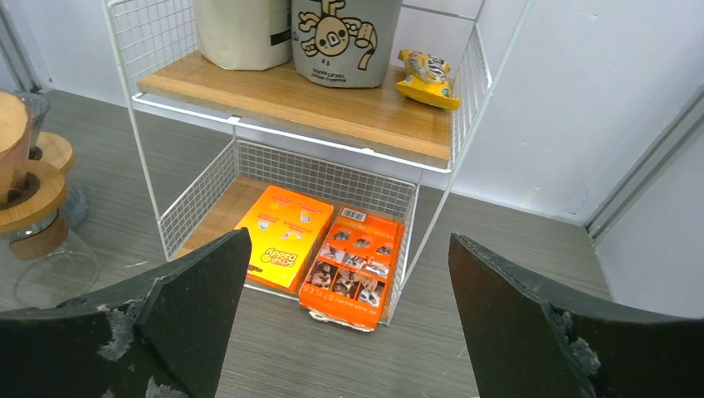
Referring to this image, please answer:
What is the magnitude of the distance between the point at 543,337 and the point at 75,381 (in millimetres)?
89

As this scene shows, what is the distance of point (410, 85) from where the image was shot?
13.46 inches

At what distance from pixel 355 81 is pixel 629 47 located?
422 mm

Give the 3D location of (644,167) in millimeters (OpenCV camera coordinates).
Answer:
(479, -53, 586)

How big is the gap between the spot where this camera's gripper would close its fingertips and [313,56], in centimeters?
25.8

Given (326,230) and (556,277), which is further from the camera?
(556,277)

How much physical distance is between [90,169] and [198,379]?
24.53 inches

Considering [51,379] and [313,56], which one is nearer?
[51,379]

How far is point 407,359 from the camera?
0.428 metres

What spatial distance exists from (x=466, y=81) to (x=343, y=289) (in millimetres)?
274

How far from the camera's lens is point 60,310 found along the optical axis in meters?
0.068

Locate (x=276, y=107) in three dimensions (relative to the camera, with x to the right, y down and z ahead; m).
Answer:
(-0.070, -0.084, 0.325)

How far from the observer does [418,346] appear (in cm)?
44.2

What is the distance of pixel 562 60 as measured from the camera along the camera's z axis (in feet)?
1.738

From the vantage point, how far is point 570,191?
25.95 inches

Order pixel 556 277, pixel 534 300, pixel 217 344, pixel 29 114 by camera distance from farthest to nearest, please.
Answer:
pixel 556 277
pixel 29 114
pixel 217 344
pixel 534 300

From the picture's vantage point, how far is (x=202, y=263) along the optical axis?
4.17 inches

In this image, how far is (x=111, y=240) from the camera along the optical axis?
488 mm

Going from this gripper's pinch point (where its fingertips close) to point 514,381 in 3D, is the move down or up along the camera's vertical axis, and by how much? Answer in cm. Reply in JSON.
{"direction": "down", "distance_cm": 2.9}

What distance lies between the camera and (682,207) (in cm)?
51.2

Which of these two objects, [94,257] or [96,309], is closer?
[96,309]

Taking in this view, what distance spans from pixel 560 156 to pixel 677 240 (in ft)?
0.667

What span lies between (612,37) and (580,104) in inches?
3.90

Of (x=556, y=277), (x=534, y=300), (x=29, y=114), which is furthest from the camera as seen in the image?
(x=556, y=277)

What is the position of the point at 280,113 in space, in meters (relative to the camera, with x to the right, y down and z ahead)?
(-0.066, -0.077, 0.319)

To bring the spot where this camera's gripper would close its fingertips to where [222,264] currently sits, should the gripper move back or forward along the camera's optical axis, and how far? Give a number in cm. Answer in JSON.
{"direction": "back", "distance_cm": 2.8}

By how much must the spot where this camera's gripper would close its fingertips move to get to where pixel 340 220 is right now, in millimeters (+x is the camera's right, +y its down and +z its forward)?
(-16, 13, 382)
